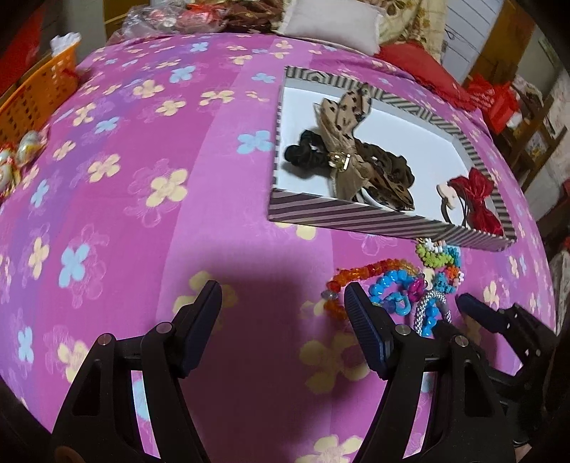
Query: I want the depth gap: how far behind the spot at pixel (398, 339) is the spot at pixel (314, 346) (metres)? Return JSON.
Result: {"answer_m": 0.056}
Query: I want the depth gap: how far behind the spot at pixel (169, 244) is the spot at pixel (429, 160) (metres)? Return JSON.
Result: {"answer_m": 0.103}
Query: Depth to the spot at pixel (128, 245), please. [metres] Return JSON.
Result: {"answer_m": 0.132}
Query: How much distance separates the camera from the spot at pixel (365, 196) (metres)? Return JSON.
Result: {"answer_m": 0.151}
